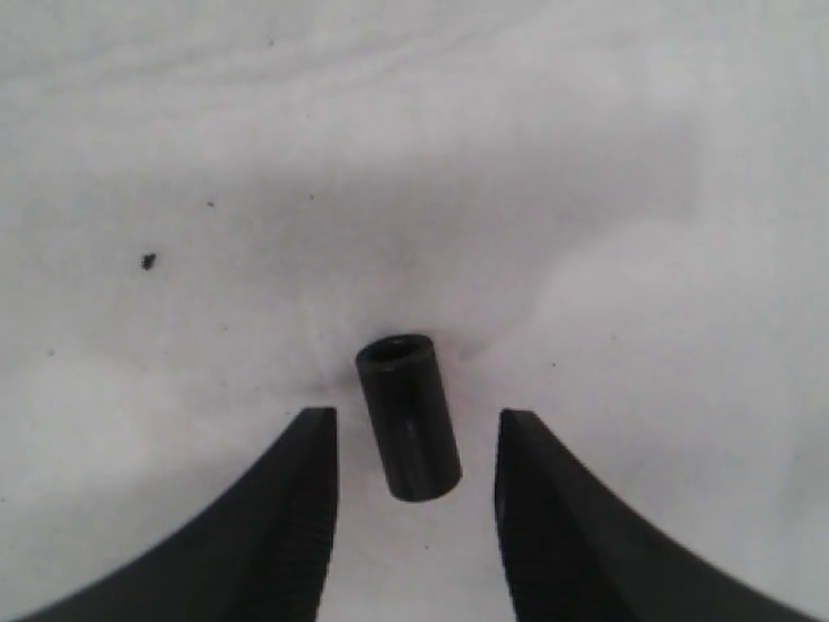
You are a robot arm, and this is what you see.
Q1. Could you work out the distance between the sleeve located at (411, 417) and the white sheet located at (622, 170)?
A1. 80 mm

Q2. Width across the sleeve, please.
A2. Something like 19 mm.

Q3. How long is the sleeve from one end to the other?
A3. About 39 mm, I think.

